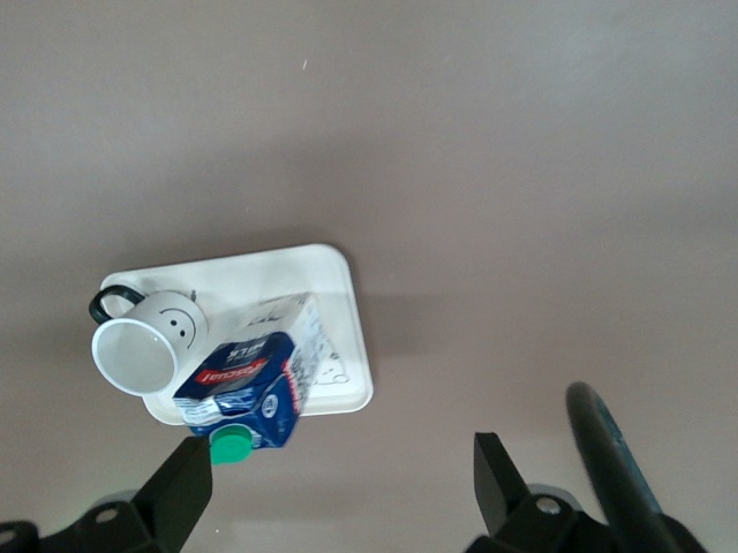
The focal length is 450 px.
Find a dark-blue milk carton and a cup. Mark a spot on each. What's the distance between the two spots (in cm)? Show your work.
Dark-blue milk carton: at (242, 400), depth ≈ 32.3 cm
Cup: at (142, 346), depth ≈ 51.7 cm
Gap across the image ≈ 17.4 cm
Depth gap = 51.7 − 32.3 = 19.4 cm
Straight-line distance = √(gap across the image² + depth gap²) = √(17.4² + 19.4²) = 26.1 cm
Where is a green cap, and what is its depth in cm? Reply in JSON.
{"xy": [232, 446], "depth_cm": 33.4}
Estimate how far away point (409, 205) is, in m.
0.466
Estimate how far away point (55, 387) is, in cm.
60.7
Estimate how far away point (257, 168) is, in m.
0.468
